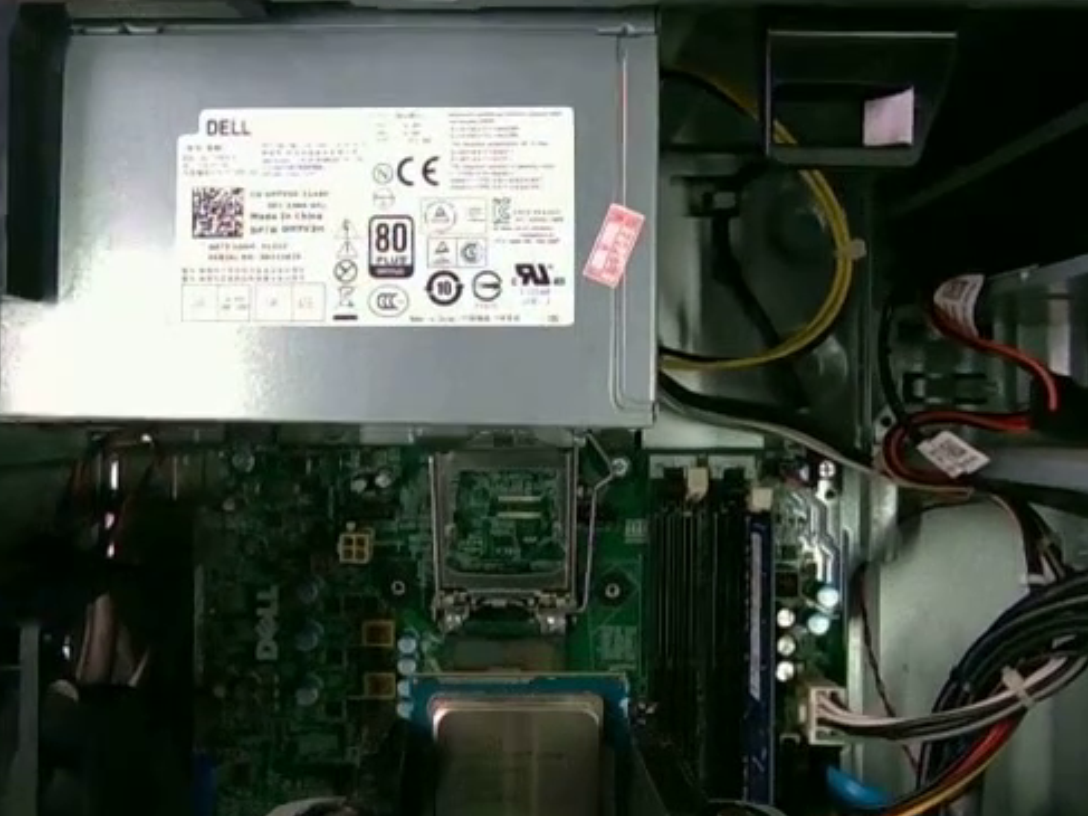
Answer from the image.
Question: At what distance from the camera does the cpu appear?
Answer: 15.1 cm.

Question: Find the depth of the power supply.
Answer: 17.2 cm.

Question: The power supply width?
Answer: 7.8 cm.

